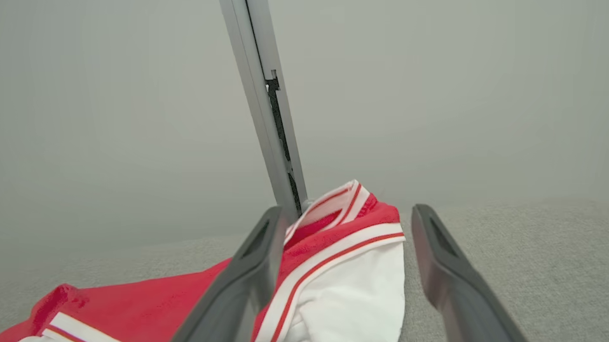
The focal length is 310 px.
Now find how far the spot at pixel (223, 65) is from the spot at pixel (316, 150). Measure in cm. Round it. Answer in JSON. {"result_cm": 22}
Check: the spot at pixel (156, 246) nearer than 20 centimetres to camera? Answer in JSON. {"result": false}
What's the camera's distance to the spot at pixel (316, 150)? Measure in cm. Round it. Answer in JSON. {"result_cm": 61}
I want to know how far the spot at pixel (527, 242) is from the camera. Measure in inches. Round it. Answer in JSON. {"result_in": 11}
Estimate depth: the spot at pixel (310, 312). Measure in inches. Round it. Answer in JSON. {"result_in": 9}
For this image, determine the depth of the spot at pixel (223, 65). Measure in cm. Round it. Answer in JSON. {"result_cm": 55}
